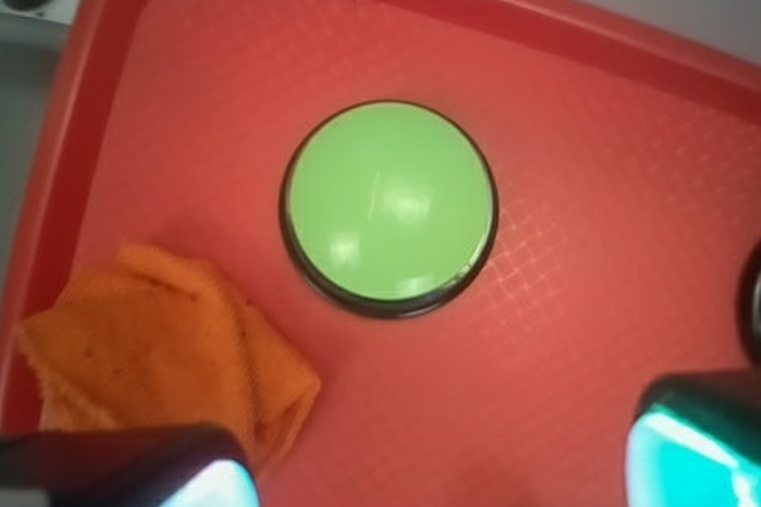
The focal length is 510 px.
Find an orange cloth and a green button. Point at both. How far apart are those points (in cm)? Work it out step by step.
Orange cloth: at (146, 342), depth ≈ 17.1 cm
Green button: at (388, 198), depth ≈ 17.8 cm
Offset in the image plane ≈ 9.8 cm
Depth offset = 17.8 - 17.1 = 0.7 cm
Total distance = sqrt(offset in the image plane^2 + depth offset^2) = sqrt(9.8^2 + 0.7^2) = 9.8 cm
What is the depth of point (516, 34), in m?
0.214
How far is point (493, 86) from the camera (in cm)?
21.7
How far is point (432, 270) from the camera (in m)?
0.182
